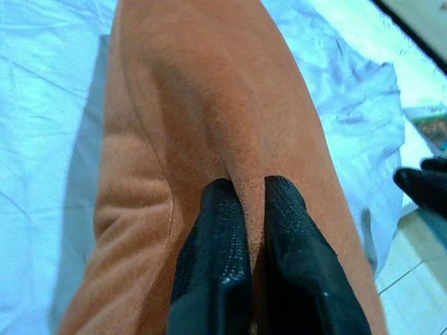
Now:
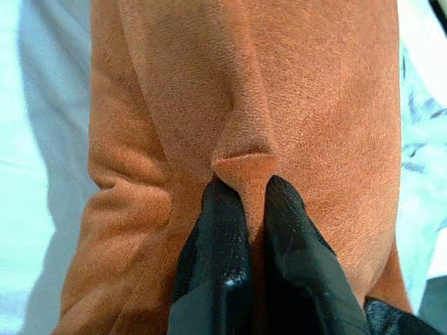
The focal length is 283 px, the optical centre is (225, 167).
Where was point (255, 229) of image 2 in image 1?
moved
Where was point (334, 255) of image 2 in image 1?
on the gripper
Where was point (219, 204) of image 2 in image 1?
on the gripper
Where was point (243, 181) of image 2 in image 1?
moved
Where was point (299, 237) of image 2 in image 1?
on the gripper
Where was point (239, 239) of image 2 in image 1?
on the gripper
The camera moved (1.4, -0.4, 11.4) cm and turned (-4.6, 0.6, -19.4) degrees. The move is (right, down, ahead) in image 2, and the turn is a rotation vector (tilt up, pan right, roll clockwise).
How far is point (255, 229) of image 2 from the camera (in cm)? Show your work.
Match in image 1: it moved, so can't triangulate
Depth by eye ≈ 7.2 cm
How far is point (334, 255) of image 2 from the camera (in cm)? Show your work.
Match in image 1: it moves with the camera, so can't triangulate
Depth by eye ≈ 6.5 cm
